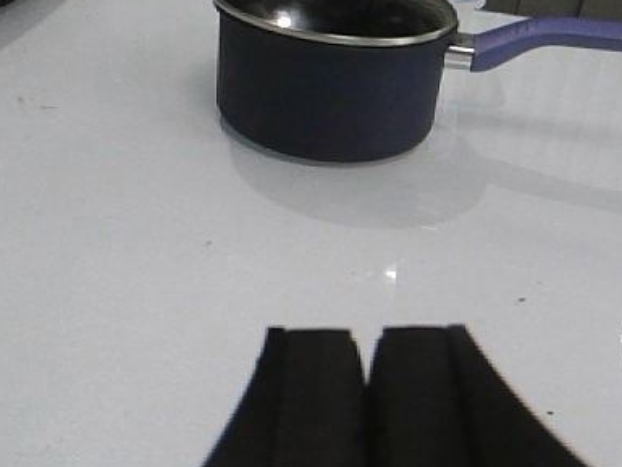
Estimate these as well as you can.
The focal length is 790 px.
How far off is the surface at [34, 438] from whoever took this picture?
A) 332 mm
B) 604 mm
A
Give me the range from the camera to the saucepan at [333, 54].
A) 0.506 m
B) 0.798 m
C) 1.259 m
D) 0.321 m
A
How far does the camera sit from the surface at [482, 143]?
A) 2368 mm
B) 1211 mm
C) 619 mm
C
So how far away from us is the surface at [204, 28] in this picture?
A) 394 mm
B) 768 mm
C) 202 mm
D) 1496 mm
B
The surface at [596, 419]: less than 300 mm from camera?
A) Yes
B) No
B
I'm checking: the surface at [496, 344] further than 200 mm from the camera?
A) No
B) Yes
B
